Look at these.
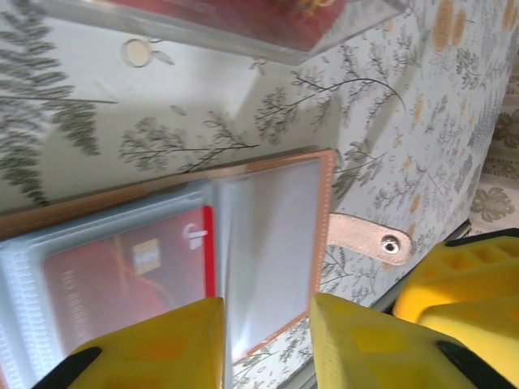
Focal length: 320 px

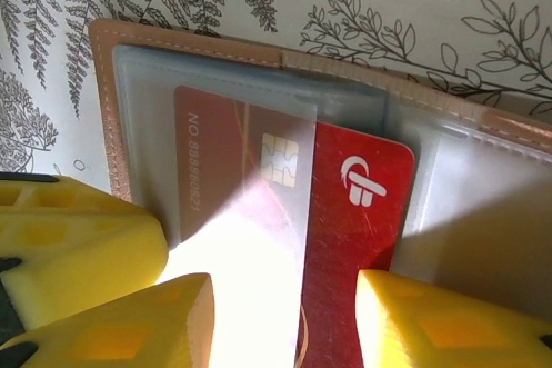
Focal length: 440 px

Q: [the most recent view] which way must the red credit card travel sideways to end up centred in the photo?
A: Left.
